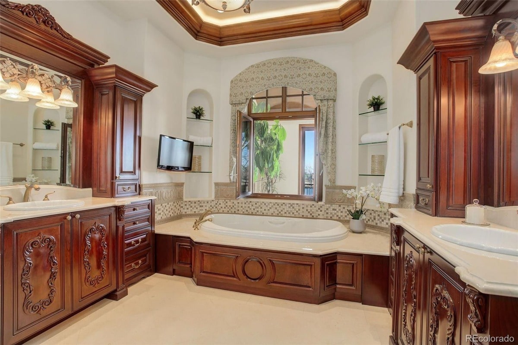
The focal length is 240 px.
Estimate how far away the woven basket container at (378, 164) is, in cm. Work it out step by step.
Edge pixels: (377, 154), (377, 175)
Actual size: about 26.2 cm
Apparent size = 175 - 154 = 21 px
Distance = focal length * actual size / apparent size = 240 * 26.2 / 21 = 299.4 cm
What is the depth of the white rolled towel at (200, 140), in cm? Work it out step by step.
Edge pixels: (187, 139), (212, 141)
Actual size: about 39.1 cm
Apparent size = sqrt((212 - 187)^2 + (141 - 139)^2) = 25 px
Distance = focal length * actual size / apparent size = 240 * 39.1 / 25 = 375.4 cm
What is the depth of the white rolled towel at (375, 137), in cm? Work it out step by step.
Edge pixels: (360, 139), (387, 136)
Actual size: about 34.3 cm
Apparent size = sqrt((387 - 360)^2 + (139 - 136)^2) = 27 px
Distance = focal length * actual size / apparent size = 240 * 34.3 / 27 = 304.9 cm
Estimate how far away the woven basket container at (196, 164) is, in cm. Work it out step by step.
Edge pixels: (197, 155), (196, 172)
Actual size: about 27.2 cm
Apparent size = sqrt((197 - 196)^2 + (172 - 155)^2) = 17 px
Distance = focal length * actual size / apparent size = 240 * 27.2 / 17 = 384.0 cm
